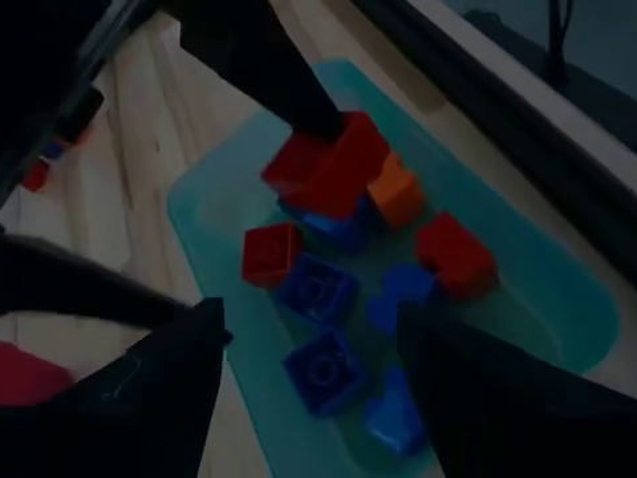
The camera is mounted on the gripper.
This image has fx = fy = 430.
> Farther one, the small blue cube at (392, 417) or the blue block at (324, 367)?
the blue block
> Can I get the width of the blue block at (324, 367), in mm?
roughly 32 millimeters
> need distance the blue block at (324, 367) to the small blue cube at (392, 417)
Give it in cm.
roughly 4.4 centimeters
